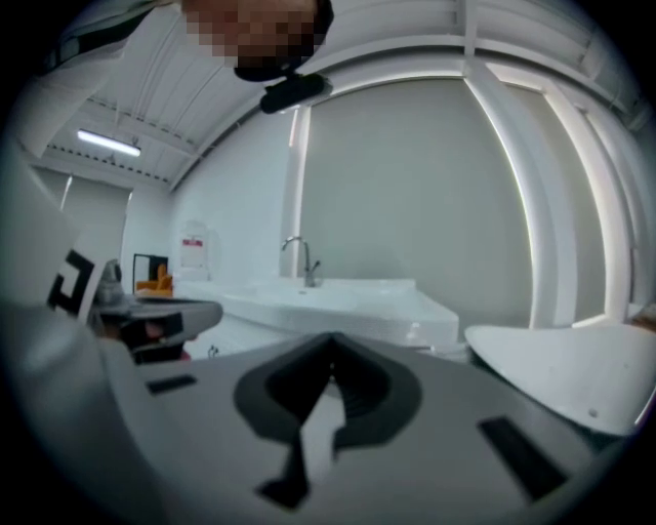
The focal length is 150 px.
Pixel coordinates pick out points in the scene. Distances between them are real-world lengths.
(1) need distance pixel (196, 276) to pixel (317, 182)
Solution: Pixel (196, 276) and pixel (317, 182) are 140.9 centimeters apart.
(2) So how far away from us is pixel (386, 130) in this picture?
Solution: As far as I can tell, pixel (386, 130) is 88.9 centimeters from the camera.
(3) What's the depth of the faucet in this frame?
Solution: Looking through the camera, the faucet is about 77.3 centimeters away.
